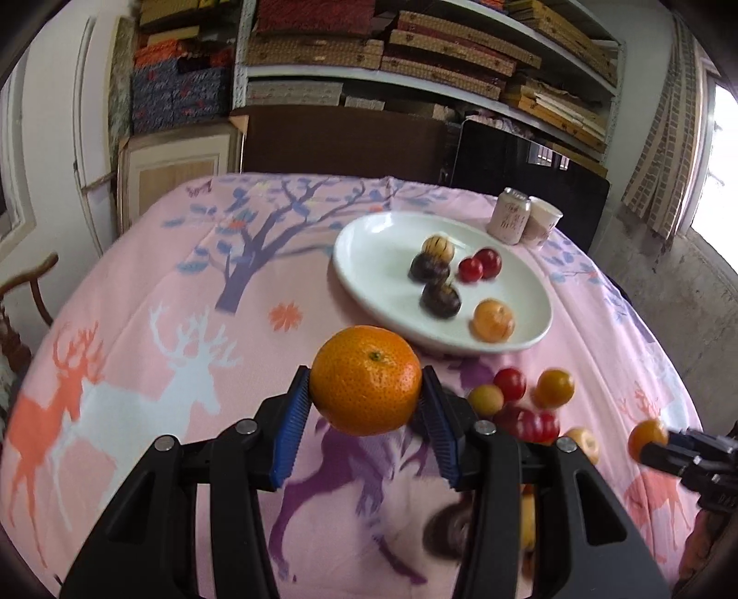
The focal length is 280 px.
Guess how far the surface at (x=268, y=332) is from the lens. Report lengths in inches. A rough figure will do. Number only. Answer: 9
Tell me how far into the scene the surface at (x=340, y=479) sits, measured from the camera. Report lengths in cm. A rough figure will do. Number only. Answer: 15
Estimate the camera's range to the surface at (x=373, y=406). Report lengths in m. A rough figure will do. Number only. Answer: 0.10
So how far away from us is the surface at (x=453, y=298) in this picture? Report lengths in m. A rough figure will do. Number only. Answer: 0.26
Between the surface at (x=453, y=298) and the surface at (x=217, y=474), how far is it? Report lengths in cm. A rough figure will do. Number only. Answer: 25
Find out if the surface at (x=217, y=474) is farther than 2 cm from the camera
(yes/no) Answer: Yes
